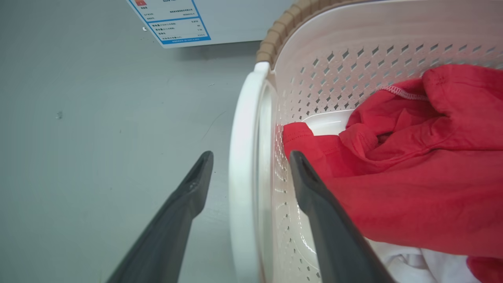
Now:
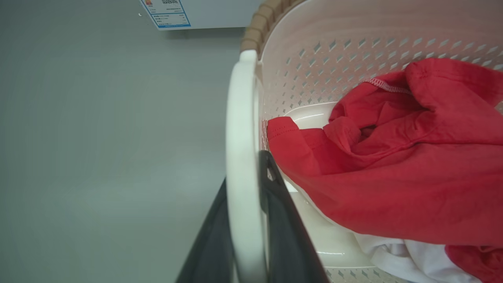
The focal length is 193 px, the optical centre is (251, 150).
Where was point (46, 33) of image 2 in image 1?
[46, 62]
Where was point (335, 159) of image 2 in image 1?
moved
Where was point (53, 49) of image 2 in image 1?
[50, 81]
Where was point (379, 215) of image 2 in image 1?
moved
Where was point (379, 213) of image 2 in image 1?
moved
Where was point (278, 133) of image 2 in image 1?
moved
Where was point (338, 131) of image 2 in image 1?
moved
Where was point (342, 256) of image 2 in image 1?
out of view
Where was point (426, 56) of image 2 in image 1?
moved
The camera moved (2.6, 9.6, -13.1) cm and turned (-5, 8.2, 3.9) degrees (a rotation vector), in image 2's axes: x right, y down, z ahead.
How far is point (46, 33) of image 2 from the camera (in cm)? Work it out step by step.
In image 1: (46, 62)
Lens distortion: too large to triangulate
Depth by eye ≈ 37.8 cm
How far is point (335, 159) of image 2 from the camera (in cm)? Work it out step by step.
In image 1: it moved, so can't triangulate
Depth by eye ≈ 17.4 cm
